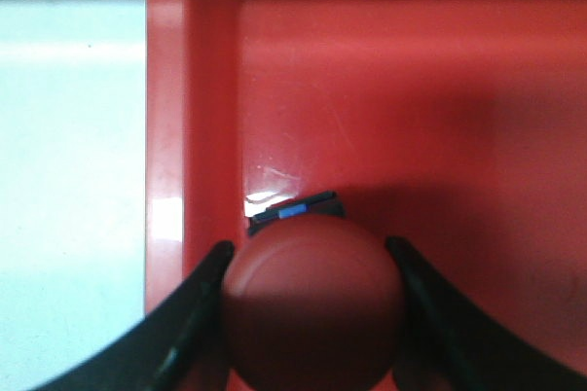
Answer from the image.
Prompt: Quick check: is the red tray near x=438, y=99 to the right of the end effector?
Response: yes

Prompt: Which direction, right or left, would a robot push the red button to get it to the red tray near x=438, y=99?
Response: right

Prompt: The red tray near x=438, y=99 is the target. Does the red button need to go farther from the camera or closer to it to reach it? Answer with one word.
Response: farther

